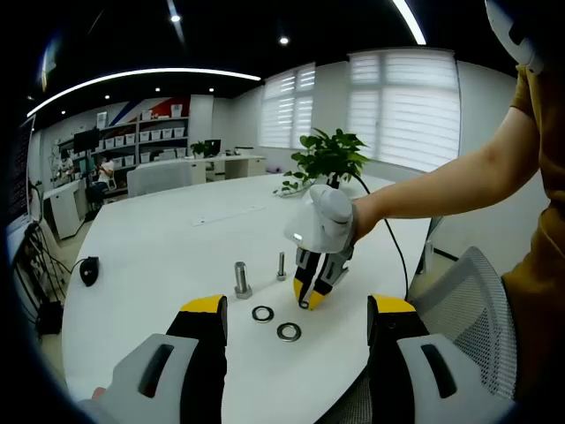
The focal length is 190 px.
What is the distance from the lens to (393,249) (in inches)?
19.35

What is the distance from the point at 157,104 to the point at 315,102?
373.9 centimetres

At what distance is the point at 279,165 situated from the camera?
3.626m

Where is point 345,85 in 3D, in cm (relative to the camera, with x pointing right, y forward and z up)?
(81.6, 221.5, 196.3)

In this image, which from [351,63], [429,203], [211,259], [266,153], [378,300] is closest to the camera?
[378,300]

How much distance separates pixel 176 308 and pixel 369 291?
0.363m

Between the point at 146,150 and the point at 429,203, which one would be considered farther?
the point at 146,150

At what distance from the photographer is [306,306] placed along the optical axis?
0.295m

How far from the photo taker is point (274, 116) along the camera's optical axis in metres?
3.494

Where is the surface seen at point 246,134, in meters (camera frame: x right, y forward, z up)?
(-1.114, 4.298, 2.054)

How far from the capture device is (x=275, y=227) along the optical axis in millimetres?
582

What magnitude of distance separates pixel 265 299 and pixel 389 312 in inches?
10.26

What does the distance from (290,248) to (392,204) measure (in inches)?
11.52

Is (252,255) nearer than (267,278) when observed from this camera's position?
No

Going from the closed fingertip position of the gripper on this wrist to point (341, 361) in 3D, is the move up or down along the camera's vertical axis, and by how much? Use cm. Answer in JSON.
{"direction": "down", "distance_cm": 14.1}

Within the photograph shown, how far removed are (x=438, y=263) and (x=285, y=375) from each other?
2.155 meters

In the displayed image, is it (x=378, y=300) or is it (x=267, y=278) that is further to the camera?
(x=267, y=278)

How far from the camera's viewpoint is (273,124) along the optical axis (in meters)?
3.552

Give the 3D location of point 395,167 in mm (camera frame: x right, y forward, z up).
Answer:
(1306, 2017, 612)

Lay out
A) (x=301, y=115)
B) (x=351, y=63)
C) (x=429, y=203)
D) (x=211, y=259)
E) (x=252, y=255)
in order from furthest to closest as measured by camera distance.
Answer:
(x=301, y=115), (x=351, y=63), (x=252, y=255), (x=211, y=259), (x=429, y=203)

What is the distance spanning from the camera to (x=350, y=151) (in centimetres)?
90.8

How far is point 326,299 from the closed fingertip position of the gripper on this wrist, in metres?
0.227

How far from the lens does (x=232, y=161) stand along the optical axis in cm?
301.5

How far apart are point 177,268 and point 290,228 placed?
11.63 inches

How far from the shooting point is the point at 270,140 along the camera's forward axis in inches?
145.55

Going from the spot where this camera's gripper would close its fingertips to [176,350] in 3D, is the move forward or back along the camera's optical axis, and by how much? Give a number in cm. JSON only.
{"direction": "back", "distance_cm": 6.6}

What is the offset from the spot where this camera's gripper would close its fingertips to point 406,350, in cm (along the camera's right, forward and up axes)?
(4.2, -6.7, 0.6)
